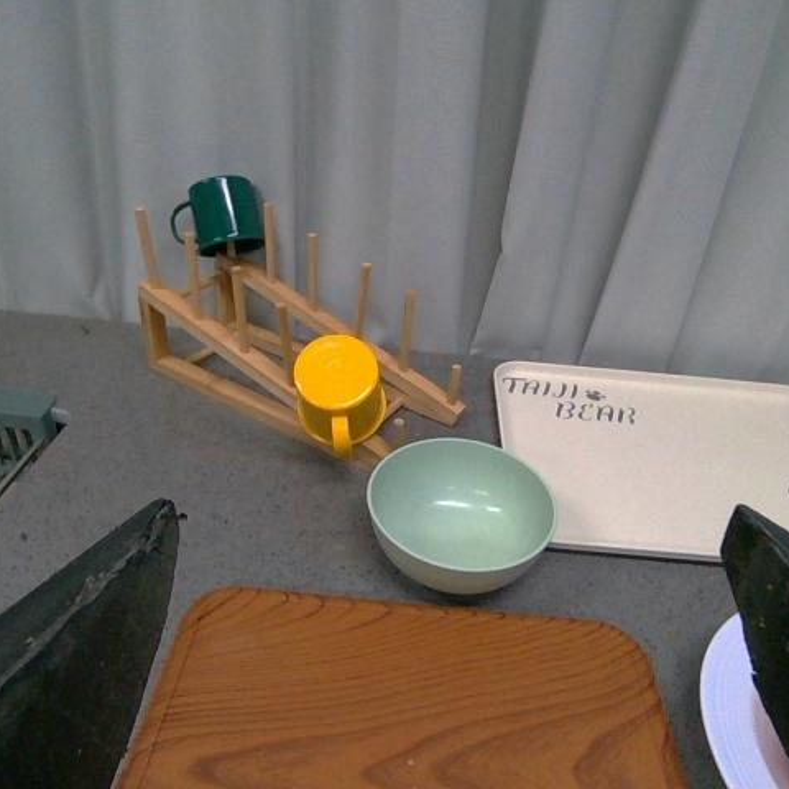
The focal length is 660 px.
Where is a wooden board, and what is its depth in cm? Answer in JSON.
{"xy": [295, 691], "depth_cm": 38.8}
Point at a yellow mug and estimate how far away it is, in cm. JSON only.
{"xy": [336, 369], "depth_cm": 51.4}
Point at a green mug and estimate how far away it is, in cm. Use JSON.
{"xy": [222, 201], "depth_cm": 67.1}
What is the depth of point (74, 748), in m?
0.073
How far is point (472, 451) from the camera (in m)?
0.526
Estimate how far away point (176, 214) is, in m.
0.697
